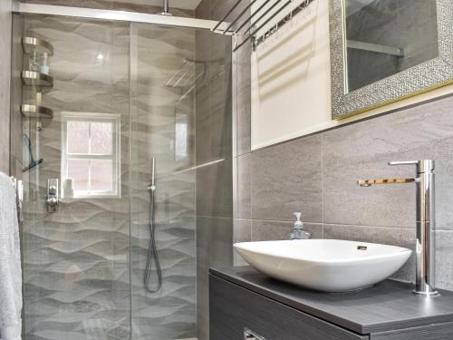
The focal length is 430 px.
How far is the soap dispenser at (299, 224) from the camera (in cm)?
164.2
